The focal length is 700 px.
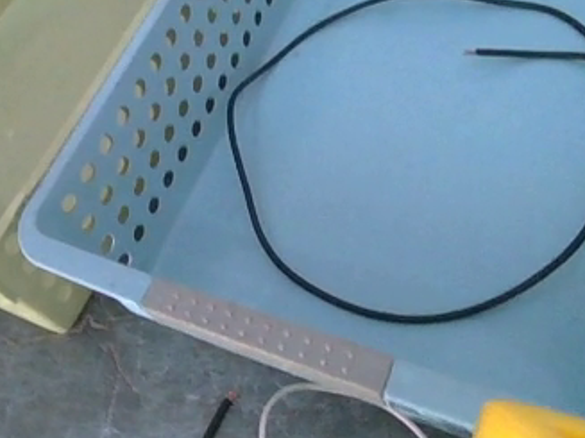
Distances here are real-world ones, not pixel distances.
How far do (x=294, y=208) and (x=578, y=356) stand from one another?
127 millimetres

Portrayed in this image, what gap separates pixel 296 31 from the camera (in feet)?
1.238

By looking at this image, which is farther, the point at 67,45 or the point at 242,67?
the point at 67,45

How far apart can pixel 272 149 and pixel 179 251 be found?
67mm

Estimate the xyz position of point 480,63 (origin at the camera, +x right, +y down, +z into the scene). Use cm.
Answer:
(8.7, -7.4, 33.8)

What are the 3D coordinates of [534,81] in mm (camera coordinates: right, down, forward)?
(107, -62, 326)

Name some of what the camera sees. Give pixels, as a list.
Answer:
- cable [237, 131]

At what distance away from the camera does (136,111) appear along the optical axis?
289 mm

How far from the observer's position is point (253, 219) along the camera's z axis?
1.018 ft

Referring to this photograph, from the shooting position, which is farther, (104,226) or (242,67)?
(242,67)

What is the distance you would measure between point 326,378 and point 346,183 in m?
0.139

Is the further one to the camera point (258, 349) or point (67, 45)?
point (67, 45)

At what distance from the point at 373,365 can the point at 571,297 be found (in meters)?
0.114

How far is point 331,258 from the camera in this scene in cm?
30.4

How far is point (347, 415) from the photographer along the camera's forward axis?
0.272 meters

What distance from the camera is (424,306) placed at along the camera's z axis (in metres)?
0.284

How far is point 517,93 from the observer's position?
32.4 cm

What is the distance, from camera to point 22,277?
0.890 feet
